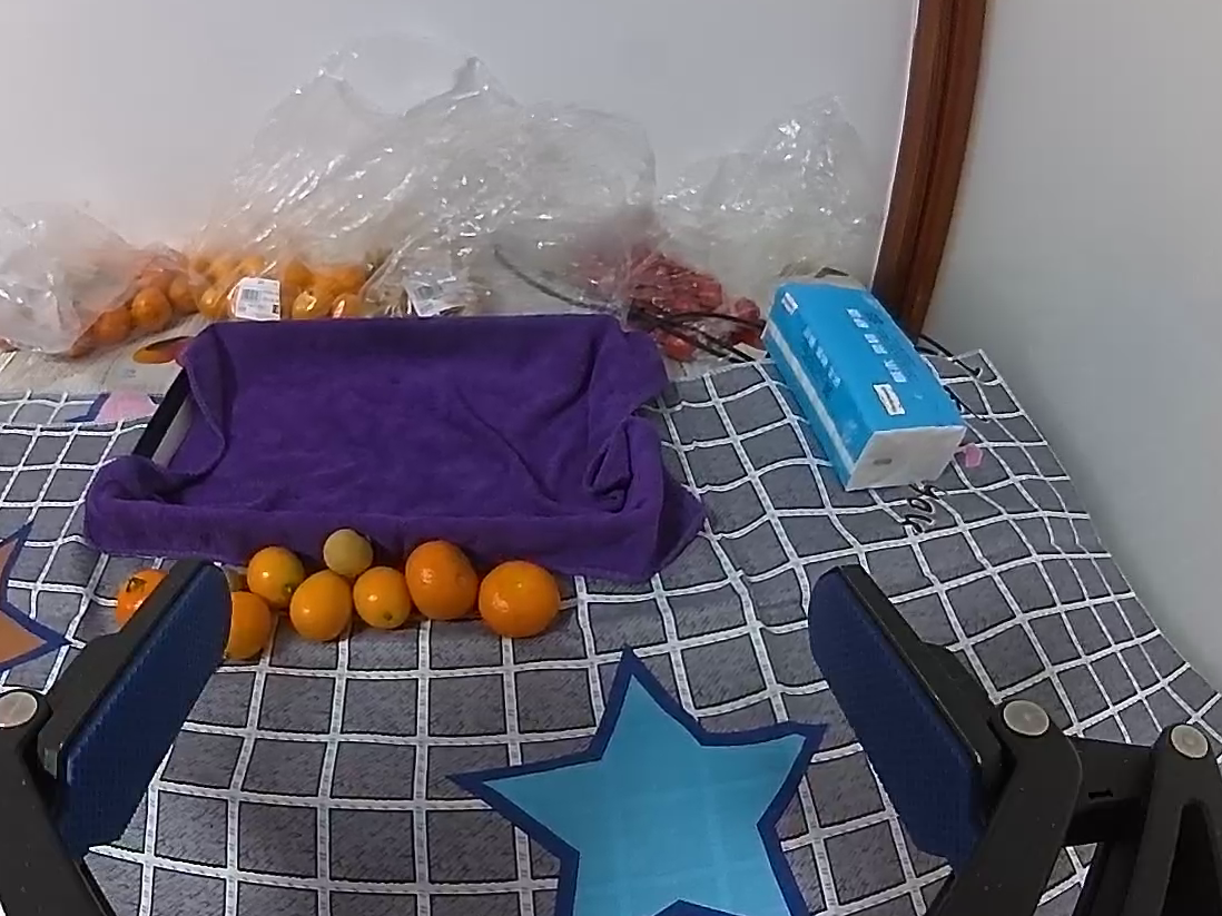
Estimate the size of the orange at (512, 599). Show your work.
Real size ≈ 4.1 cm
Edges: (478, 599), (560, 599)
Size in pixels = 560 - 478 = 82 px
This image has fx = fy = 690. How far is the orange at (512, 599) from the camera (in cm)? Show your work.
Depth = focal length * real size / size in pixels = 690 * 4.1 / 82 = 34.5 cm
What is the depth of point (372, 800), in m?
0.25
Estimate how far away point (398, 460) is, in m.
0.43
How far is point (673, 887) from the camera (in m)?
0.22
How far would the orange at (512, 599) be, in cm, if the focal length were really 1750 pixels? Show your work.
Depth = focal length * real size / size in pixels = 1750 * 4.1 / 82 = 87.5 cm
